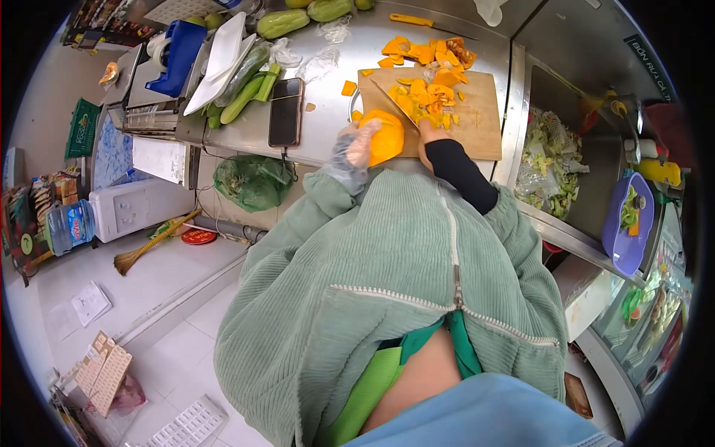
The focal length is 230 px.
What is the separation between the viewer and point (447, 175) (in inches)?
13.83

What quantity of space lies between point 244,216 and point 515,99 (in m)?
1.79

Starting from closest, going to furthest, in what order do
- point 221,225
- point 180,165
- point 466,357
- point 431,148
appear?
point 466,357, point 431,148, point 180,165, point 221,225

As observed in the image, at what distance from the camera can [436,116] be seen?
387 mm

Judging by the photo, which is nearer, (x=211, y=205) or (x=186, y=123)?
(x=186, y=123)

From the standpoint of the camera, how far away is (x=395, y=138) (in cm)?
37.7

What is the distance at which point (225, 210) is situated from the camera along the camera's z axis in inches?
62.49

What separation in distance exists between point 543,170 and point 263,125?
34.61 inches

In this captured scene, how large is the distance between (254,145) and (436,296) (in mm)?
517

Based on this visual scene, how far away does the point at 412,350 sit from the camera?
0.15 metres

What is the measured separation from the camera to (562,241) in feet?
1.38

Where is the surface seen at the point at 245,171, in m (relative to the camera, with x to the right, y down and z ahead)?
(-0.640, -0.328, 1.262)

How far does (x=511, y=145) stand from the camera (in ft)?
1.29

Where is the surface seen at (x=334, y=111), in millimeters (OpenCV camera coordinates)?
(-35, -247, 451)

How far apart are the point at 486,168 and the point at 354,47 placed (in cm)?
39.9

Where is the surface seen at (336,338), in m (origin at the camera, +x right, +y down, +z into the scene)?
(-0.008, 0.062, 0.114)

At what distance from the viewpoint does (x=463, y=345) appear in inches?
6.10

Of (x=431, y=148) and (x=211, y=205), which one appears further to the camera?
(x=211, y=205)

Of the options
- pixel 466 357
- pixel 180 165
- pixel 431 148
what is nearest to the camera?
pixel 466 357

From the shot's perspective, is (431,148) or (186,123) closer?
(431,148)

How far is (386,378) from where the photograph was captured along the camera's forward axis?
134mm

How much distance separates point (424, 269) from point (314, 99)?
438 mm

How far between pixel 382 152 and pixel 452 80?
21.1 cm
